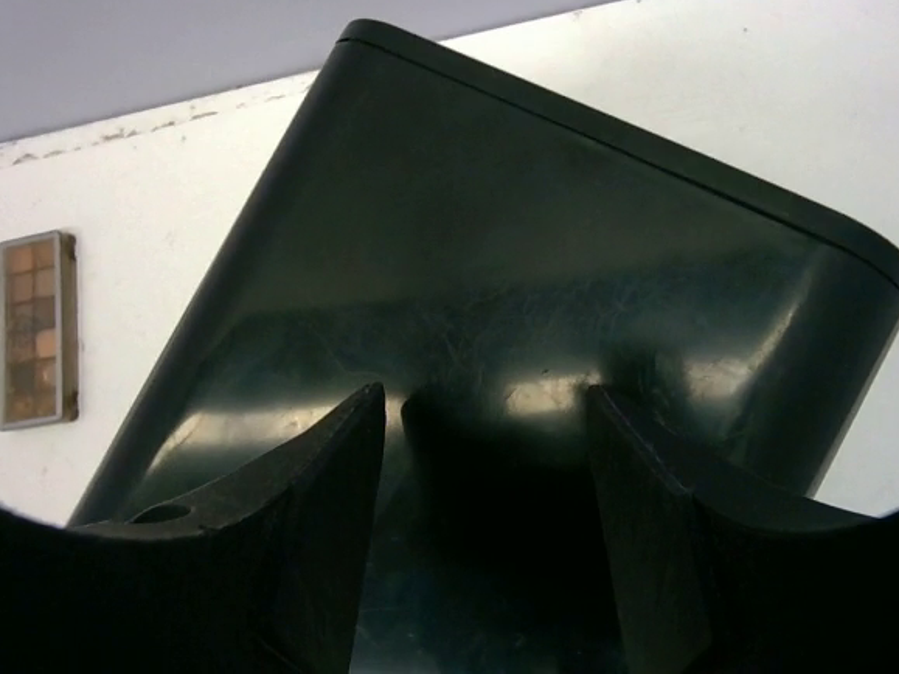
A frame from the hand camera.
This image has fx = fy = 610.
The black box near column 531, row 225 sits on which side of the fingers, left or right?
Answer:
right
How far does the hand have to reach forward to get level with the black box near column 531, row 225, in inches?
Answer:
1.7
